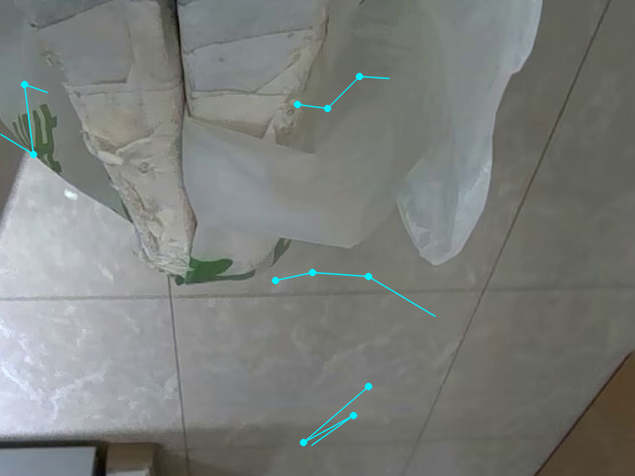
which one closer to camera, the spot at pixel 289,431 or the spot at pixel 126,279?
the spot at pixel 126,279
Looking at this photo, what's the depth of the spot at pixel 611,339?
4.6 feet
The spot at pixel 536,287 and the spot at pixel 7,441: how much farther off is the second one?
0.7 feet
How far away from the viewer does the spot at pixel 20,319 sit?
3.7 feet
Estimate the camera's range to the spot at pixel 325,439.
5.2 feet
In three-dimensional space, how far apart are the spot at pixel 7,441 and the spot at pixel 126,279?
2.3 feet
